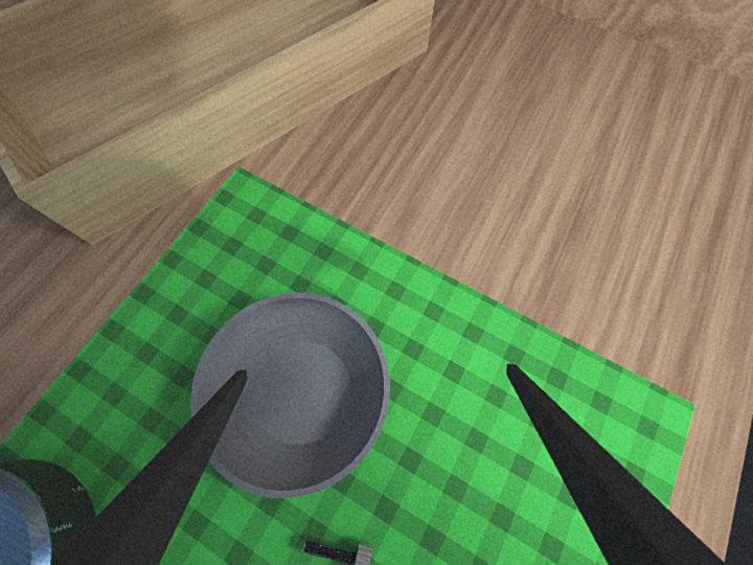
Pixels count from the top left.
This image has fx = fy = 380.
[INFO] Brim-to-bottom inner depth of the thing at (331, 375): 0.027 m
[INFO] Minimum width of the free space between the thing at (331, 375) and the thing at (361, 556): 0.026 m
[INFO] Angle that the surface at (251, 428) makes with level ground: 52°
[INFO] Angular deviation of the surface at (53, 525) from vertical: 1°
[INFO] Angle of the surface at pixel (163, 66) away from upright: 90°
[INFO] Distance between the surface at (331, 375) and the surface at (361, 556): 0.080 m
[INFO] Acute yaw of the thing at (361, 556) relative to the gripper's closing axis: 15°
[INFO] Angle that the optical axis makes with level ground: 70°
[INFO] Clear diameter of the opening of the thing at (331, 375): 0.084 m
